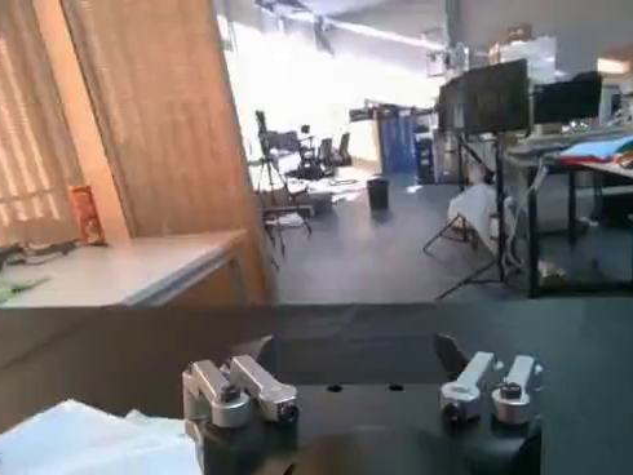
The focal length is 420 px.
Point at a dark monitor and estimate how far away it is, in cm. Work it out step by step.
Pixel: (567, 101)
Opposite edges: (564, 82), (571, 119)
Apparent size = sqrt((571 - 564)**2 + (119 - 82)**2) = 38 px
True size ~ 34.4 cm
Distance from the camera = focal length * true size / apparent size = 420 * 34.4 / 38 = 380.2 cm
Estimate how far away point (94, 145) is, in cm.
159.6
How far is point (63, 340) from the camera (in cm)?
69.3
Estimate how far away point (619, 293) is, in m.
2.252
